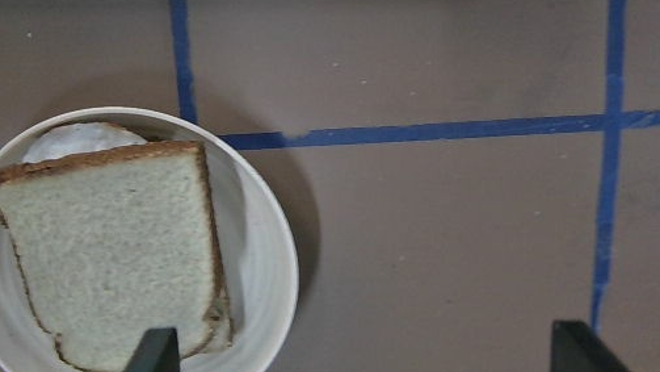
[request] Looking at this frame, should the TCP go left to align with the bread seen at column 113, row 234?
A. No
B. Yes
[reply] B
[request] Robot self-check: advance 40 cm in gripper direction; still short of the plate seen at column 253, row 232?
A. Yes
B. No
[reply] B
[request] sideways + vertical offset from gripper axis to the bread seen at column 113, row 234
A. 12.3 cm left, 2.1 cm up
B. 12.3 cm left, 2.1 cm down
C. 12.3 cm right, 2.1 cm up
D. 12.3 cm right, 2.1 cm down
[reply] B
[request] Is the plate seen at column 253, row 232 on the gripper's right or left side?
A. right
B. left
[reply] B
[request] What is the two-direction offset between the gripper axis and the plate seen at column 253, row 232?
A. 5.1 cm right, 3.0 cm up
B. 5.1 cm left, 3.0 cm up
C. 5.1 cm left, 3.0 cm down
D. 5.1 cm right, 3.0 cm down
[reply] C
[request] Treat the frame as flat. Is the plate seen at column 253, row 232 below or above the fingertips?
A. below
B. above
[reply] B
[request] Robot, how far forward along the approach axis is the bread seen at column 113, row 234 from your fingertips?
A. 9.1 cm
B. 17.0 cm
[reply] B
